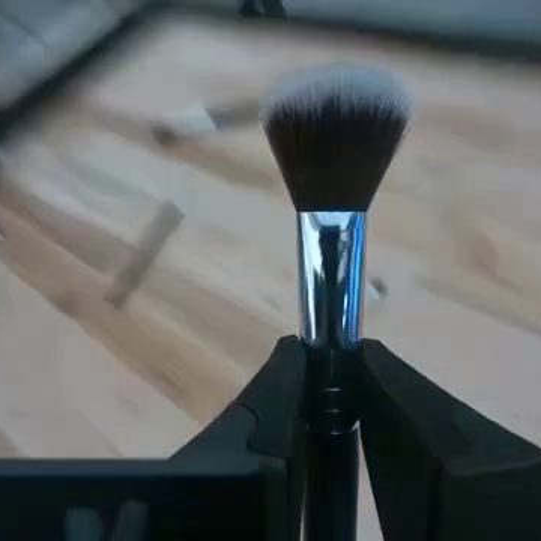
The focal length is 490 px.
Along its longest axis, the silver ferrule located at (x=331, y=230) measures 1.0 inches.
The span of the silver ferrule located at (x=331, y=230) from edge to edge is 0.5 inches.
